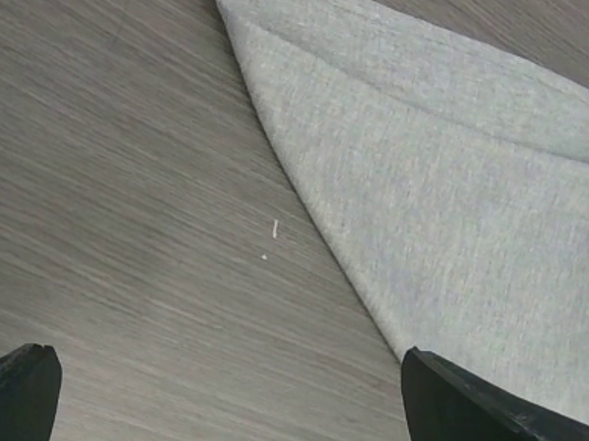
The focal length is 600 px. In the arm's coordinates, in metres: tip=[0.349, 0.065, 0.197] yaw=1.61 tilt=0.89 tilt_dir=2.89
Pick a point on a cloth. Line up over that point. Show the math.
Cloth: pixel (513, 222)
Spot straight below the gripper: (116, 308)
Gap right in the picture: about 0.266 m
Gap up in the picture: about 0.053 m
Picture right, in the arm's axes = (cos(yaw), sin(yaw)) = (cos(1.61), sin(1.61)) = (-0.039, 0.999)
Picture up, in the arm's axes = (-sin(yaw), cos(yaw)) = (-0.999, -0.039)
Move = gap right * picture right + gap up * picture up = 0.266 * (-0.039, 0.999) + 0.053 * (-0.999, -0.039) = (-0.063, 0.264) m
Goal = tip + move = (0.349, 0.065) + (-0.063, 0.264) = (0.286, 0.329) m
Length of the move = sqrt((-0.063)^2 + 0.264^2) = 0.271 m
Lined up before the move (within 0.02 m)? 0.271 >= 0.02, so no
